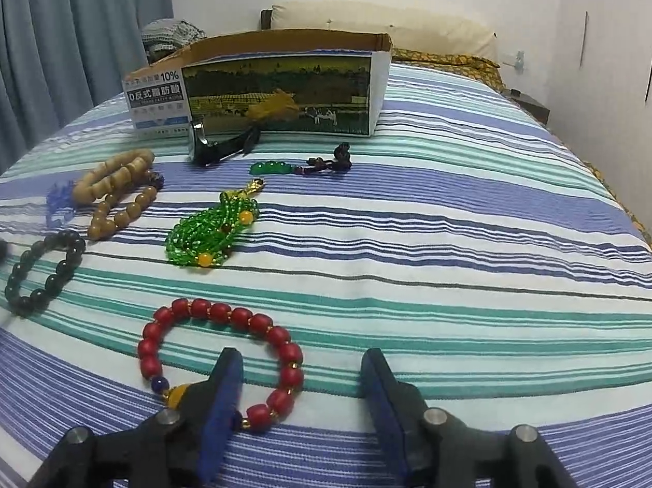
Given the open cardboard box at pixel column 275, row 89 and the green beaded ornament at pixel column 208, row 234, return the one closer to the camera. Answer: Of the green beaded ornament at pixel column 208, row 234 and the open cardboard box at pixel column 275, row 89, the one nearer the lens is the green beaded ornament.
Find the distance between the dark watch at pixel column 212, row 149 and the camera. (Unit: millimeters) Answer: The distance between the lens and the dark watch at pixel column 212, row 149 is 243 mm.
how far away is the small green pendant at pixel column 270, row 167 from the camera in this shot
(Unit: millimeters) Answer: In this image, the depth of the small green pendant at pixel column 270, row 167 is roughly 234 mm.
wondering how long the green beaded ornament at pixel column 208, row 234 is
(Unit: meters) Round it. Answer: The actual length of the green beaded ornament at pixel column 208, row 234 is close to 0.06 m.
